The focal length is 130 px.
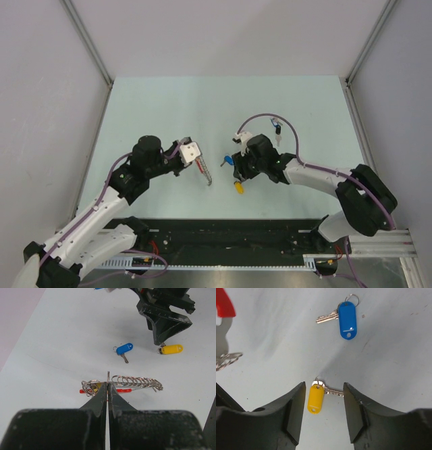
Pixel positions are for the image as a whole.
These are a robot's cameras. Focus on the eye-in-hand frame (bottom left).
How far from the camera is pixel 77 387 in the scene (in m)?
0.392

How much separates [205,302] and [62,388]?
0.458 metres

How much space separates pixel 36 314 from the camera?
55.1 centimetres

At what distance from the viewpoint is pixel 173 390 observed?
0.993ft

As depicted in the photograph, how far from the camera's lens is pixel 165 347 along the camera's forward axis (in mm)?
322

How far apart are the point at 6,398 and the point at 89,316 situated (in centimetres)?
42.5

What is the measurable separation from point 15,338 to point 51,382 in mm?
283

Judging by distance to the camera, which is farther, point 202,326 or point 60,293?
point 60,293

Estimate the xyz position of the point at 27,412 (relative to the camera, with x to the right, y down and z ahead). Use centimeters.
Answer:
(-2.2, 1.1, 3.5)

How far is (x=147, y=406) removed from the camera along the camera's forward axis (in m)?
0.313

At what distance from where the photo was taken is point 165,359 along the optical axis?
1.071ft

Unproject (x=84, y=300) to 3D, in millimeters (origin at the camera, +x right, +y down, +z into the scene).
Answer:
(-91, -254, 477)

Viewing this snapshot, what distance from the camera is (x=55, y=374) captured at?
436 mm

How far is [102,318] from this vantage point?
16.76 inches

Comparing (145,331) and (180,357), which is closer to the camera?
(180,357)

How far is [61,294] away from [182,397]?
1.842 ft

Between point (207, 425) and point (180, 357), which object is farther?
point (180, 357)
